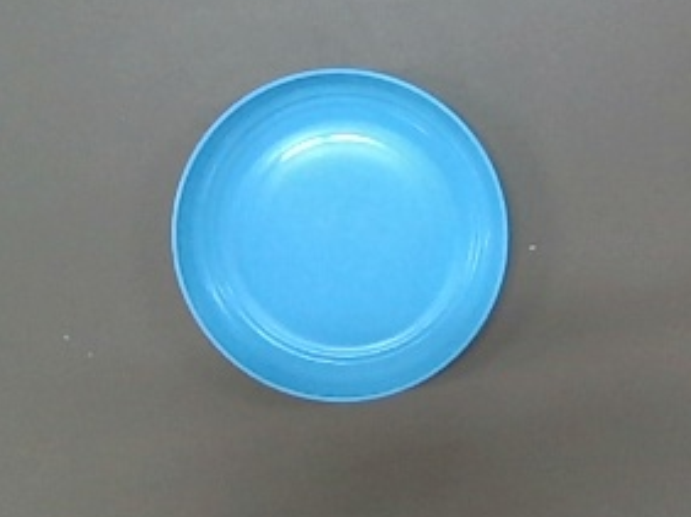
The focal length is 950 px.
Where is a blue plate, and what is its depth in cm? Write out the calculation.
Position in the image: (339, 211)
Edge pixels: (172, 235), (505, 235)
Size in pixels = 505 - 172 = 333 px
True size ~ 19.7 cm
Distance from the camera = focal length * true size / size in pixels = 950 * 19.7 / 333 = 56.2 cm
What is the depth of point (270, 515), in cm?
59.5
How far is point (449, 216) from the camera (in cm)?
57.3
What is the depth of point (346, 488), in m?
0.594
